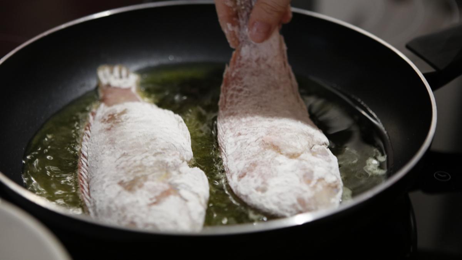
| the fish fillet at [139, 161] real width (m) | 0.07 |
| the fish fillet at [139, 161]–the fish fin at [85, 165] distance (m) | 0.05 |
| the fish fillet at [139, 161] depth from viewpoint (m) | 0.38 |
